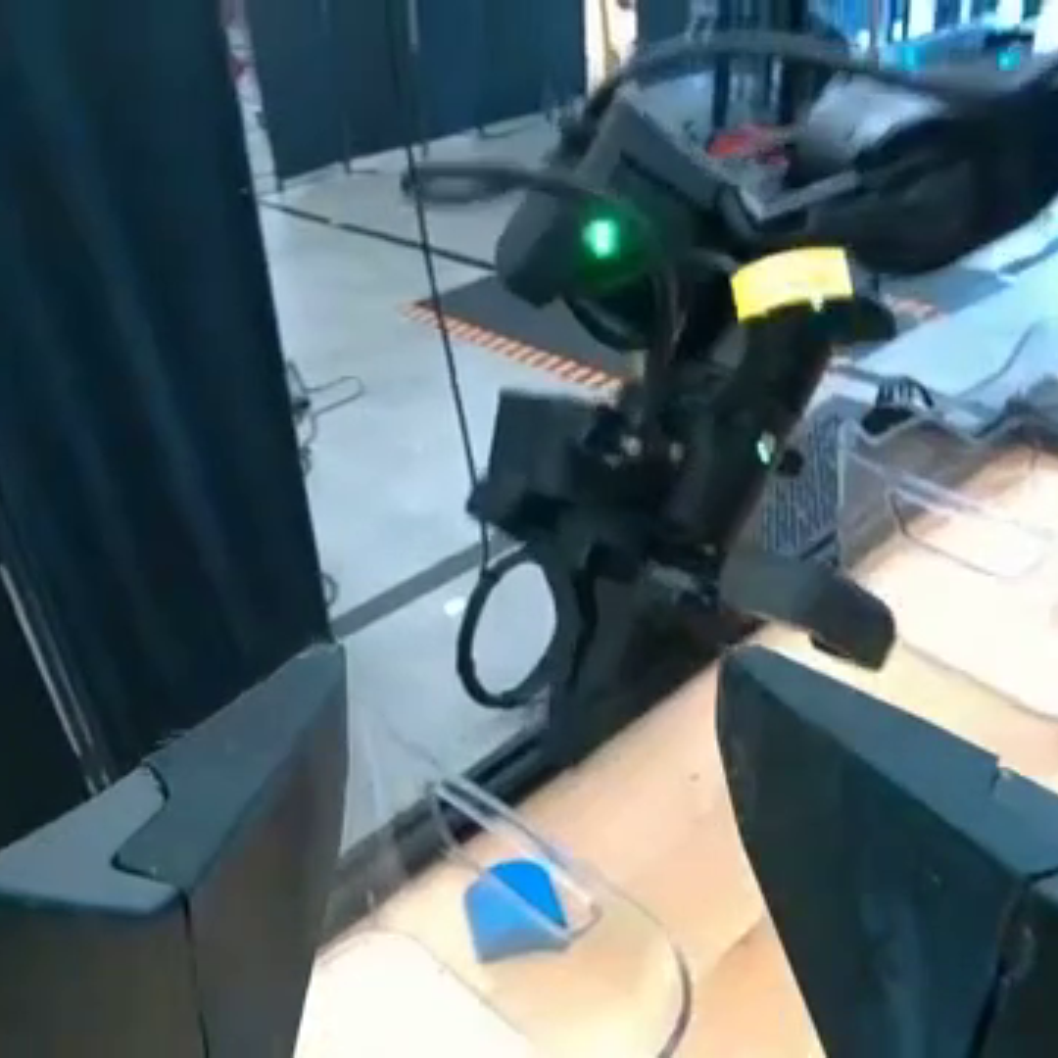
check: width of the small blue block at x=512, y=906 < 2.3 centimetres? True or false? False
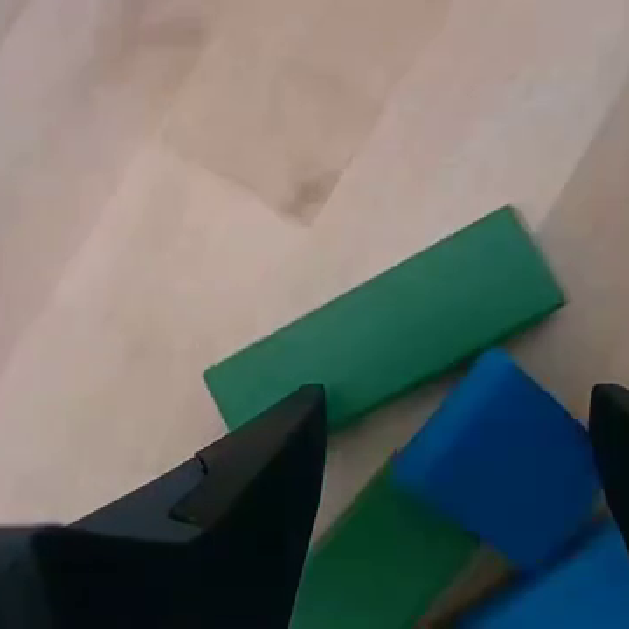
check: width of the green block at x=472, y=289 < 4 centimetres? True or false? True
